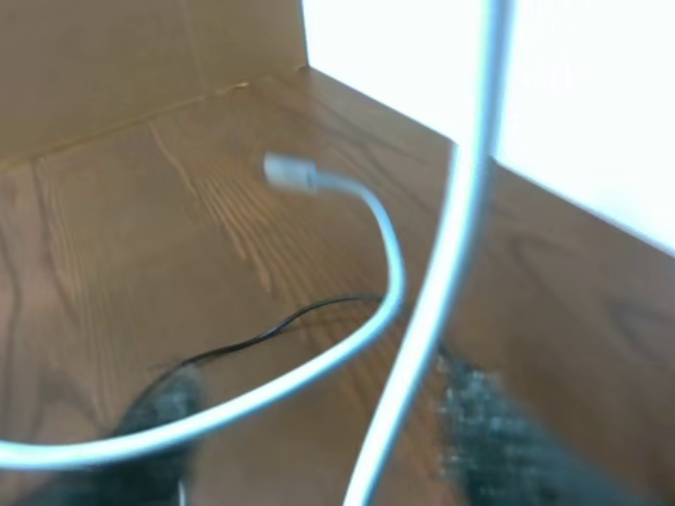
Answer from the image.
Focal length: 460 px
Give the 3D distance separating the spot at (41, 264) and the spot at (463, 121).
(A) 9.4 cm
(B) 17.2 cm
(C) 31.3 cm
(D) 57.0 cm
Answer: D
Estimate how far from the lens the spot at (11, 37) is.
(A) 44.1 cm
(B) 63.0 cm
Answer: B
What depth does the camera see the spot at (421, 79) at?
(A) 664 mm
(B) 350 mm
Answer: A
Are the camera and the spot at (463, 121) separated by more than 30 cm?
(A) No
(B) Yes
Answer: B
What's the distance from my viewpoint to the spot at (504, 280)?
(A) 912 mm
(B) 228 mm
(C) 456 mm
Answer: C
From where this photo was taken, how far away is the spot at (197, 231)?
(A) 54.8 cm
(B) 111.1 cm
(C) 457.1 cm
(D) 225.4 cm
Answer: A
